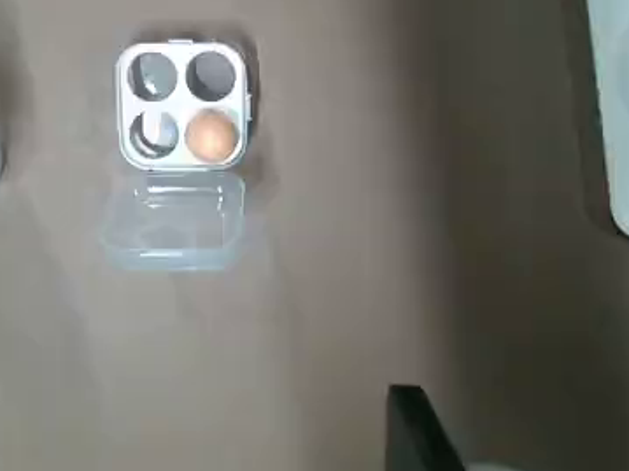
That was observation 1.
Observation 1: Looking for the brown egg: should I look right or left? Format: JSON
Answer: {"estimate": "left"}
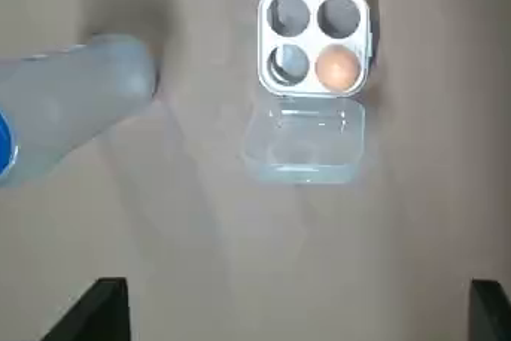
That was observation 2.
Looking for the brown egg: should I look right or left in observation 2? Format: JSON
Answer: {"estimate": "right"}
